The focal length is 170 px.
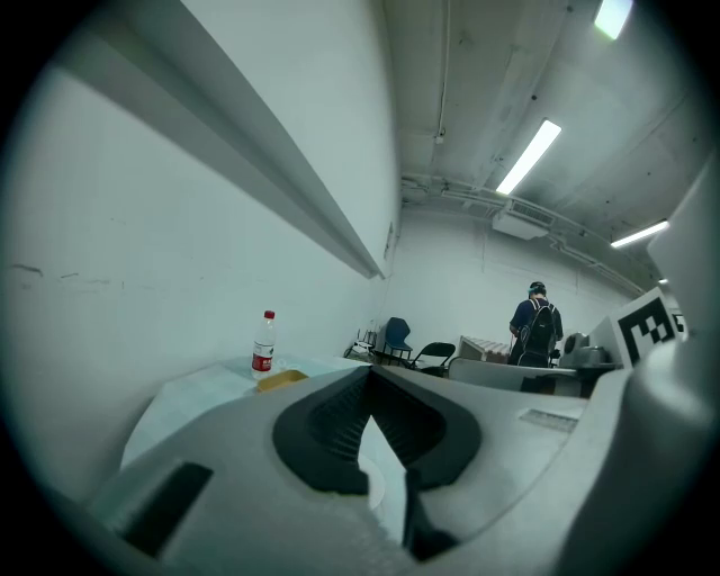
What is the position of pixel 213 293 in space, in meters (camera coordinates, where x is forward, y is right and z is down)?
(0.440, -0.480, 0.022)

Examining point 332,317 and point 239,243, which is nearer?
point 239,243

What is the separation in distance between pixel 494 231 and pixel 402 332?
280.1 centimetres

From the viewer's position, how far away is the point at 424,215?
317.6 cm

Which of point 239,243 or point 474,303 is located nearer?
point 239,243

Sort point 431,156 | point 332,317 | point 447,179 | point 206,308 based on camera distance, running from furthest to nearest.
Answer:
point 447,179
point 431,156
point 332,317
point 206,308

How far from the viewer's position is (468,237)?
2986 millimetres

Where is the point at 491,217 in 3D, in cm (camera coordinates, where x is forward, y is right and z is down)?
(284.3, 260.8, -140.0)

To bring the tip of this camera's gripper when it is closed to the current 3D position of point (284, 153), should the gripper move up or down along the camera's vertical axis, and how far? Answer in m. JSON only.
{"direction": "up", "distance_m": 0.508}

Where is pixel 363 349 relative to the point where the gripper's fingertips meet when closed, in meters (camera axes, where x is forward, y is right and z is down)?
(2.029, 0.004, 0.773)

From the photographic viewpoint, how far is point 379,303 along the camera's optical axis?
3.05m

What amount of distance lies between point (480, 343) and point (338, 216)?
270.9 cm

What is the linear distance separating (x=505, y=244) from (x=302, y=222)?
12.632 ft

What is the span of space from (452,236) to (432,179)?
121.5cm

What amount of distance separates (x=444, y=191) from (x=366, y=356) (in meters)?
2.89

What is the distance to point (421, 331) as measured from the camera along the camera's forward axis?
2.95m

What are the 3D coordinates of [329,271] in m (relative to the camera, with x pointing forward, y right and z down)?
(1.234, -0.250, -0.108)

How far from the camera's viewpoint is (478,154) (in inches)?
68.06

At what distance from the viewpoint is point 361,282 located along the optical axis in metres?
2.16

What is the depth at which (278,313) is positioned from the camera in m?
0.78

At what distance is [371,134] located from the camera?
94.1 cm

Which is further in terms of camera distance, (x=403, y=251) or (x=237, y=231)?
(x=403, y=251)

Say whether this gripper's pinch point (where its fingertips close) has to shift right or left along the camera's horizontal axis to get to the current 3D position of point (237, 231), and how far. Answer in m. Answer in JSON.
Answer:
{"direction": "left", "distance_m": 0.433}

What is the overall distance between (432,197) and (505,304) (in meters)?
2.54

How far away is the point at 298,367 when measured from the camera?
63.4cm

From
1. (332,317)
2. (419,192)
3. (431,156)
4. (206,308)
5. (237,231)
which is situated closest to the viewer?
(206,308)

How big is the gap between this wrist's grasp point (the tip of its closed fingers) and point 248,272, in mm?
642
